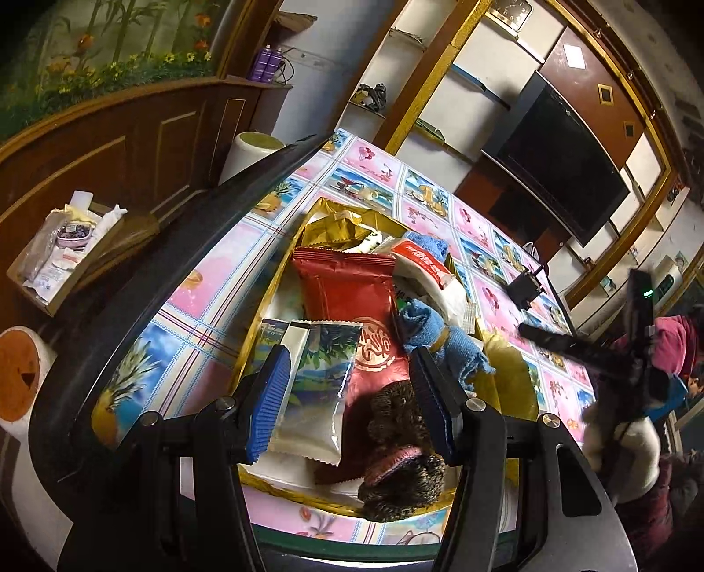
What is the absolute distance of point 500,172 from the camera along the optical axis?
1.471 meters

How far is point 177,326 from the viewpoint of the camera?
16.1 centimetres

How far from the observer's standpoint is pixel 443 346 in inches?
6.94

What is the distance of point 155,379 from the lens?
0.424 feet

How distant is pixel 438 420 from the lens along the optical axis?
0.245 ft

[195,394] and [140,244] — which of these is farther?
[140,244]

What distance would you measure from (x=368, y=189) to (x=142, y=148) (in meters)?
0.860

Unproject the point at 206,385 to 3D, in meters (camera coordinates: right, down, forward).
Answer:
(-0.090, 0.061, 0.147)

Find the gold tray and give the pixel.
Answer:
[265, 308]

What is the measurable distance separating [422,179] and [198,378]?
0.632m

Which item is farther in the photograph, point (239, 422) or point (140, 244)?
point (140, 244)

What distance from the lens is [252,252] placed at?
0.800 ft

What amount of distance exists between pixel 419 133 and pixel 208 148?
121.2cm

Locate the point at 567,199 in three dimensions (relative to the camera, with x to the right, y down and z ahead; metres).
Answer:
(1.509, -0.609, 1.350)

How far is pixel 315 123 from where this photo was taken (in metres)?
1.487

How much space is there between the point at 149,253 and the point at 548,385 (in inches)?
21.39

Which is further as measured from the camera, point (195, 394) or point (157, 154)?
point (157, 154)

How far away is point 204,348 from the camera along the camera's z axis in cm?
16.2
